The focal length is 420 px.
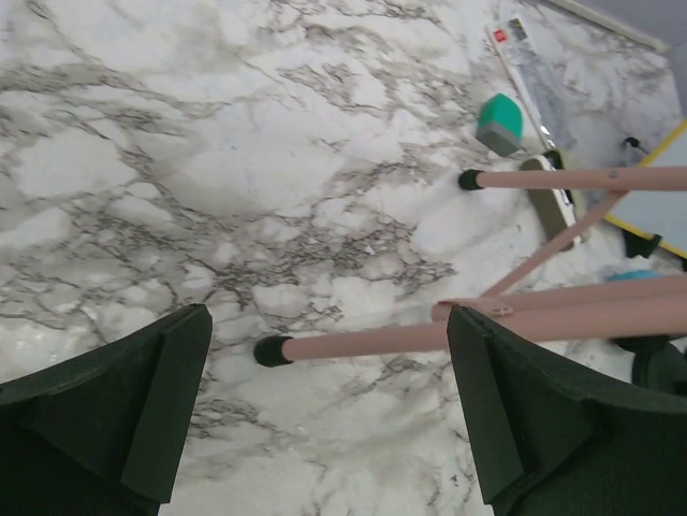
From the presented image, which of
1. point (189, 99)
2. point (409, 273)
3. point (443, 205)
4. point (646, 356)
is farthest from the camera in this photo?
point (646, 356)

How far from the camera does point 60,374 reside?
0.084 m

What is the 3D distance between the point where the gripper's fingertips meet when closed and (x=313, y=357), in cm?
10.2

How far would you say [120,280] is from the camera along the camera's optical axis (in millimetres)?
241

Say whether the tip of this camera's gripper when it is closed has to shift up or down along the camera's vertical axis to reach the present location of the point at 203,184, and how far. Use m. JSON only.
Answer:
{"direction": "up", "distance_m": 0.070}

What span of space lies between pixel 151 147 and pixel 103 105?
0.115 ft

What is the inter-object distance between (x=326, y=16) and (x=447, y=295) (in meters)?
0.255

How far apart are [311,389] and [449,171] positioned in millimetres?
231

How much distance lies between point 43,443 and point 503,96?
45.1 cm

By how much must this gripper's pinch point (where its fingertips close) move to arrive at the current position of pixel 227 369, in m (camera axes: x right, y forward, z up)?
(-0.068, 0.113, -0.047)

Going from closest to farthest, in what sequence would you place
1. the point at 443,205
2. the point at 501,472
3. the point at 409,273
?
the point at 501,472, the point at 409,273, the point at 443,205

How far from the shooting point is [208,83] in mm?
287

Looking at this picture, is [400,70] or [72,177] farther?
[400,70]

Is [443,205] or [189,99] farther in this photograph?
[443,205]

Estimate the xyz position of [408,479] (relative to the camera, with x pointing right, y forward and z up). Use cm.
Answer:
(4.6, 31.4, -16.2)

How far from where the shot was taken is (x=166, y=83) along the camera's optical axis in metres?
0.273

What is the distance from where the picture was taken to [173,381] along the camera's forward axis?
116 mm

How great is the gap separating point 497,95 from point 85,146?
0.361 m

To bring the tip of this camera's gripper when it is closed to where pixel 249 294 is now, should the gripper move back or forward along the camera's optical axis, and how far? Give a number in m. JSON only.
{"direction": "forward", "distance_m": 0.128}

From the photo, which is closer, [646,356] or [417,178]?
[417,178]

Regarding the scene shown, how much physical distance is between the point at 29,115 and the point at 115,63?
60 mm

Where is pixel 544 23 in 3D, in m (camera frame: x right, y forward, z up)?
(0.246, 0.517, 0.298)

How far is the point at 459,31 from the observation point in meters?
0.431

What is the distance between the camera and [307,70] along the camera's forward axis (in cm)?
32.9

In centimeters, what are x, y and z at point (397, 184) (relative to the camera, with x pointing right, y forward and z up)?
(4.3, 35.5, 6.6)

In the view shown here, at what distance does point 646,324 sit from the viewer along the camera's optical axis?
0.154 m

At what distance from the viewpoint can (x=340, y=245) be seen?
12.52 inches
